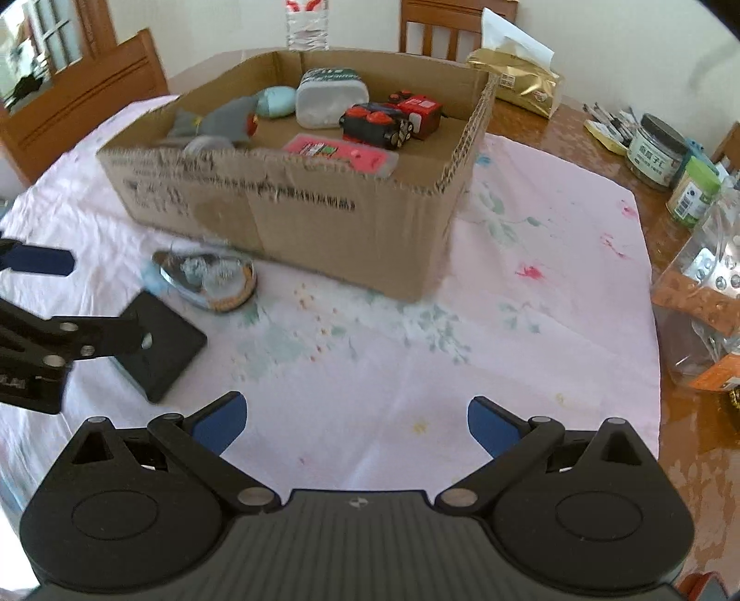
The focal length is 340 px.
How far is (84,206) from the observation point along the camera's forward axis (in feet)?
0.855

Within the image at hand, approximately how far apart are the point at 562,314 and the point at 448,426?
104 mm

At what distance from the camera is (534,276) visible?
0.202 m

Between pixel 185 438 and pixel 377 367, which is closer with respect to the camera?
pixel 185 438

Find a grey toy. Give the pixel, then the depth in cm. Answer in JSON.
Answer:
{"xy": [227, 122], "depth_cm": 22.3}

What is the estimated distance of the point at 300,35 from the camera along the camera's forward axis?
38.0 cm

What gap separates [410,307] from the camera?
0.620 feet

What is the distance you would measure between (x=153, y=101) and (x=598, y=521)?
64.4 cm

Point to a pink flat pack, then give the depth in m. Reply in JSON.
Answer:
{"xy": [342, 155], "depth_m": 0.227}

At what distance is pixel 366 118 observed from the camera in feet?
0.744

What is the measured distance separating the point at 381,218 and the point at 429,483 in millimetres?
119

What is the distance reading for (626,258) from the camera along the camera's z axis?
0.213m

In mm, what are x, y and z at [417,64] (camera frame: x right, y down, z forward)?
(58, -250, 271)

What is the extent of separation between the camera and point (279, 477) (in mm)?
142

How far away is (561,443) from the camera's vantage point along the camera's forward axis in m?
0.077

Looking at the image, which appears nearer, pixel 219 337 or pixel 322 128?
pixel 219 337

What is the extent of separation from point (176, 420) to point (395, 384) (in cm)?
10.7

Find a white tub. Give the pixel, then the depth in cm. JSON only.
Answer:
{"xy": [331, 99], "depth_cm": 25.5}

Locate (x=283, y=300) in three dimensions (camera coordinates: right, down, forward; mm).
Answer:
(-43, -10, 195)
